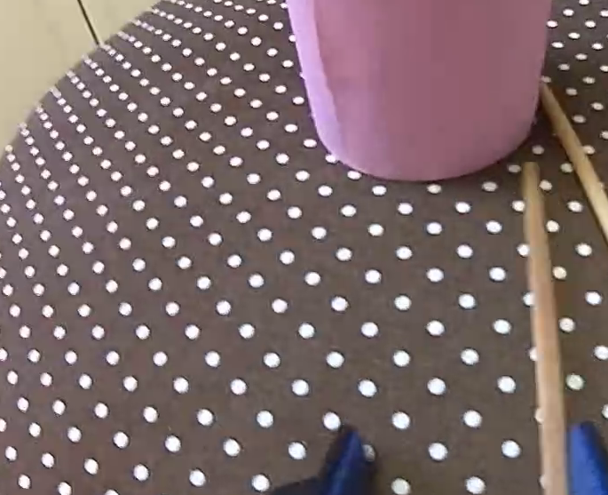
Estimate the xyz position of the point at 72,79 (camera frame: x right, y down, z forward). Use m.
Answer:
(-0.127, -0.087, 0.261)

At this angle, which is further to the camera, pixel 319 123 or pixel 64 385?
pixel 319 123

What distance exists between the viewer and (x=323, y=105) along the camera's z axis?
0.162m

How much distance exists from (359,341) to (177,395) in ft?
0.168

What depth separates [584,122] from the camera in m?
0.164

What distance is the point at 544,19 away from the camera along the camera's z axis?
0.135m

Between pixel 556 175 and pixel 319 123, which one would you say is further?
pixel 319 123

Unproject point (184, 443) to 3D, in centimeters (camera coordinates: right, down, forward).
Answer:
(-3.3, 4.8, 13.2)

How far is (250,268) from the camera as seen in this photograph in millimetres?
158

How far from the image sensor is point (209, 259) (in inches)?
6.47

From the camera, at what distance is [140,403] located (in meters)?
0.141

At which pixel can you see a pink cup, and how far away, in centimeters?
[415,1], 11.7 centimeters

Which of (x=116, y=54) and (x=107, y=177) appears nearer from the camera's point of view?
(x=107, y=177)

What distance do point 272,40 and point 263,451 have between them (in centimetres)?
17.4

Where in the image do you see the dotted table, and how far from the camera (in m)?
(148, 285), 0.165 m

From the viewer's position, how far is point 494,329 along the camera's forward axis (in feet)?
0.425

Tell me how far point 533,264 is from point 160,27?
228 mm

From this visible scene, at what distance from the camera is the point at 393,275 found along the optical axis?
14.5cm
